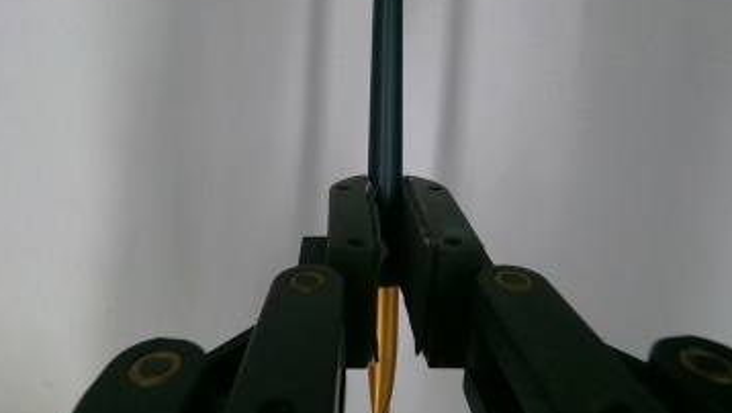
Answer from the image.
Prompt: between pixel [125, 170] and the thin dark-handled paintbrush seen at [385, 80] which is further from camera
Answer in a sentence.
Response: I'd go with pixel [125, 170].

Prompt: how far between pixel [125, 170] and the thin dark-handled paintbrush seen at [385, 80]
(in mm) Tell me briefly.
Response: approx 119 mm

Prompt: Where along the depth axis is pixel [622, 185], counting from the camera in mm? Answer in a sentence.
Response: It's about 167 mm away.

